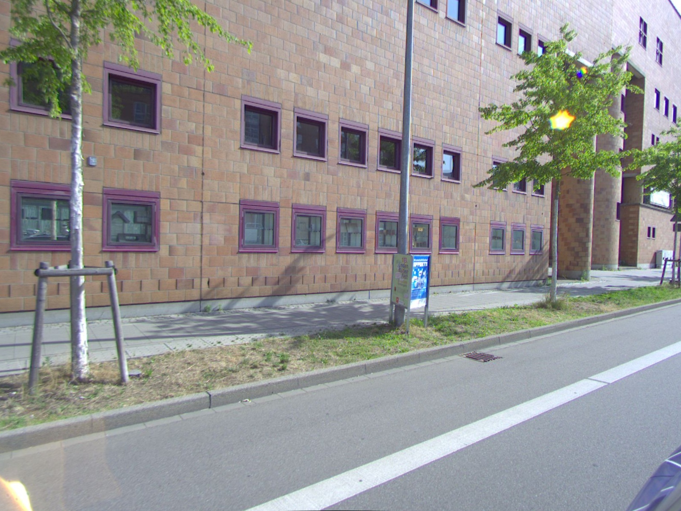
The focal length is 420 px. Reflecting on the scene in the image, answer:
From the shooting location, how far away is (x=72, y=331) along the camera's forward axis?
6073 mm

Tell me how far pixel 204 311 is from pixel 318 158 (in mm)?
4004

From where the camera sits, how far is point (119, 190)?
7093 millimetres

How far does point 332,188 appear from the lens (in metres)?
9.67

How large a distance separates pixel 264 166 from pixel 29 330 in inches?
189

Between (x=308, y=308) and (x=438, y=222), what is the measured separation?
199 inches

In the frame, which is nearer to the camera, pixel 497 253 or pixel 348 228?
pixel 348 228

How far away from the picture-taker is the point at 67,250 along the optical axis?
22.0ft

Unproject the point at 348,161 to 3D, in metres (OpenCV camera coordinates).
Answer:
(0.18, -2.14, 9.93)

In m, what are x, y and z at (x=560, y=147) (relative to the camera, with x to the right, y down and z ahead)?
(5.25, -2.48, 10.06)

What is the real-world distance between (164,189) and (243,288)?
2.34 metres

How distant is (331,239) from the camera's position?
9715 millimetres

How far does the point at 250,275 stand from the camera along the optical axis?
8579 mm

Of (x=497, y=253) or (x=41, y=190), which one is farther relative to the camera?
(x=497, y=253)

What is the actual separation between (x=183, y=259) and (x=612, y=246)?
89.2ft

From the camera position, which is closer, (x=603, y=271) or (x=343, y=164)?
(x=343, y=164)

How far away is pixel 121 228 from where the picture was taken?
291 inches

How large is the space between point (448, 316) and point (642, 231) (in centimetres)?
2872

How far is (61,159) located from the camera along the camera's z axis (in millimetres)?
6599

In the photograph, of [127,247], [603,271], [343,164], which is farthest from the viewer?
[603,271]

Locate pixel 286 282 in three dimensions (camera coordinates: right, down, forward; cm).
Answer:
(-116, 55, 909)

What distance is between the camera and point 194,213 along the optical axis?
7.88m

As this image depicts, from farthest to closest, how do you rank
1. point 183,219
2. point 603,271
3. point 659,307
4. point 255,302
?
point 603,271
point 659,307
point 255,302
point 183,219
